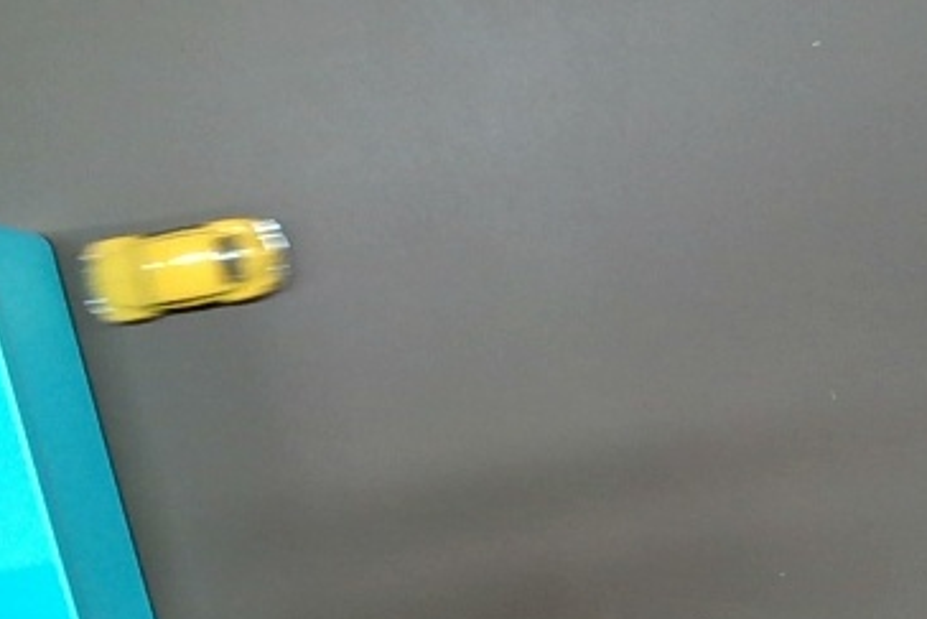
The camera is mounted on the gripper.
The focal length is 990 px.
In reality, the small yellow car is 4.2 centimeters wide.
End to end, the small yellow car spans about 11.5 centimeters.
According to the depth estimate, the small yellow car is 54.8 centimeters from the camera.
